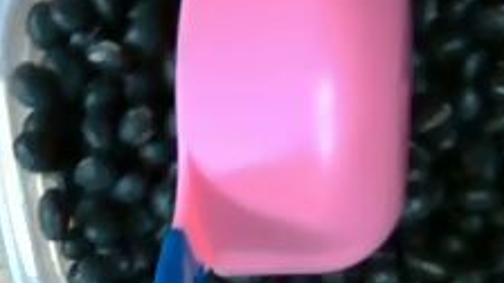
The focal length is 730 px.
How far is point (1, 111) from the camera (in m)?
0.163
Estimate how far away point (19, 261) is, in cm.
16.4
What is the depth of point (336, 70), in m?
0.125
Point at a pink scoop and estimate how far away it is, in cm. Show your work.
Location: (295, 23)
Endpoints: (176, 89), (408, 89)
Span in pixels = 408 - 176 = 232 px
Actual span ≈ 4.2 cm
Depth = focal length × actual span / span in pixels = 730 × 4.2 / 232 = 13.2 cm
